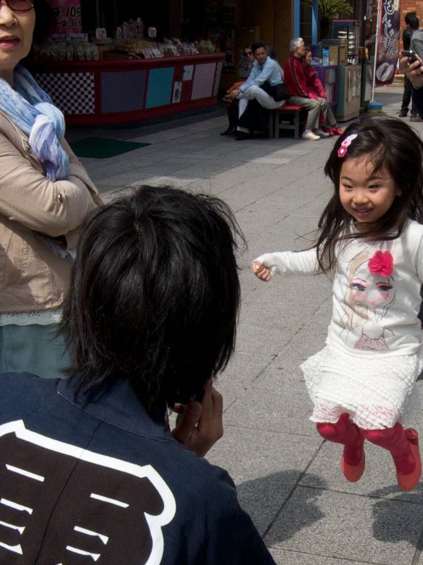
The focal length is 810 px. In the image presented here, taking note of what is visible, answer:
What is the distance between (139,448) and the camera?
1182 millimetres

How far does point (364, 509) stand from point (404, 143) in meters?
1.35

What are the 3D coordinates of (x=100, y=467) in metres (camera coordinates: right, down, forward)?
(-0.16, 0.27, 1.17)

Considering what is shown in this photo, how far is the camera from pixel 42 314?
2.18 m

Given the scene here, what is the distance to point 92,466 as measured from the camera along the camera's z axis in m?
1.17

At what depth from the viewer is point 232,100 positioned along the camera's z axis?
13.0 m

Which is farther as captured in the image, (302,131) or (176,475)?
(302,131)

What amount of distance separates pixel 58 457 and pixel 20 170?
3.51 ft

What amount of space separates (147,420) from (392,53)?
1480 centimetres

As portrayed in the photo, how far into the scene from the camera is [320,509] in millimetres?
3053

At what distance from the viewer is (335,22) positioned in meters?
15.7

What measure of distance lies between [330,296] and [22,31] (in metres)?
3.58

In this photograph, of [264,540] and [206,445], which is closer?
[206,445]

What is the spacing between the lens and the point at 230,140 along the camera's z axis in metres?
12.7

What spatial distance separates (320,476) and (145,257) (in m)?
2.31

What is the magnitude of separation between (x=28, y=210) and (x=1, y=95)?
1.09 ft

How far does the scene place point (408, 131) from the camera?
2794 mm

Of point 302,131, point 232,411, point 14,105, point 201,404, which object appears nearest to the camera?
point 201,404

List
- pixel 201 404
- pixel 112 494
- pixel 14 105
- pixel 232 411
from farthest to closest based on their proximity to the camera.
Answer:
pixel 232 411
pixel 14 105
pixel 201 404
pixel 112 494

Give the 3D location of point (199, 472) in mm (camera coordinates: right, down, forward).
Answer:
(-18, 276, 1180)

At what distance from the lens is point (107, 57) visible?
514 inches

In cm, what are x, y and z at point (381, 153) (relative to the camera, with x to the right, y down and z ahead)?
(56, -43, 271)

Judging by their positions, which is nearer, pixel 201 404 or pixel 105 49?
pixel 201 404
